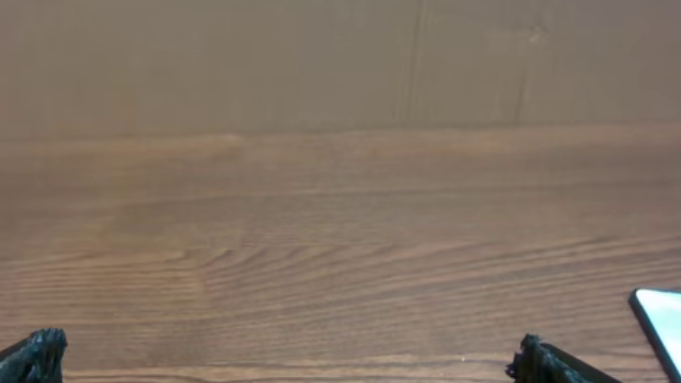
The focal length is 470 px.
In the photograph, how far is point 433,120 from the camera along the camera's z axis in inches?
24.43

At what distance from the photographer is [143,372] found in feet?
0.930

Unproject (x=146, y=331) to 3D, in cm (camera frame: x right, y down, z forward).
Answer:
(-13.3, 9.7, 31.1)

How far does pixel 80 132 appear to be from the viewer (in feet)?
1.866

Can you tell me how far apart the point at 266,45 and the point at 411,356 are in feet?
1.286

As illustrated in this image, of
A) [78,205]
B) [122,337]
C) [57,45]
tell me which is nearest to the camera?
[122,337]

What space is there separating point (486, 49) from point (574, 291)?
330mm

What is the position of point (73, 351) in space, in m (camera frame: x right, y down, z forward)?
(-0.177, 0.106, 0.294)

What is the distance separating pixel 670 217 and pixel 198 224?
43.5 cm

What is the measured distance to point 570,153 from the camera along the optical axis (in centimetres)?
56.9

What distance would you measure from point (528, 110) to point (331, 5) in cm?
28.9

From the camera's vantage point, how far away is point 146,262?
1.231 ft

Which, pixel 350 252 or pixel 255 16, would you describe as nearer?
pixel 350 252

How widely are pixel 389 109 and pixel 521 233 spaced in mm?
248

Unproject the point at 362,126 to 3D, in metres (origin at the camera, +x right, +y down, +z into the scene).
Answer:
(0.027, -0.084, 0.613)

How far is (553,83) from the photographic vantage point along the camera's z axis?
0.616m

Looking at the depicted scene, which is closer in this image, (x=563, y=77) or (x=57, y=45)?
(x=57, y=45)

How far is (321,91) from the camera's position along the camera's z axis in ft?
1.914

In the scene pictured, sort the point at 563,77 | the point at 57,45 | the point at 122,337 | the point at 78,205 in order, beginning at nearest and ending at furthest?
the point at 122,337, the point at 78,205, the point at 57,45, the point at 563,77

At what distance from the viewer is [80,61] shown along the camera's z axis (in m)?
0.528

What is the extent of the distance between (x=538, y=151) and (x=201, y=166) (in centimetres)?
39.4

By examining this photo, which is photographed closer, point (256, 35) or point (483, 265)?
point (483, 265)

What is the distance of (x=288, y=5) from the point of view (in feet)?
1.736
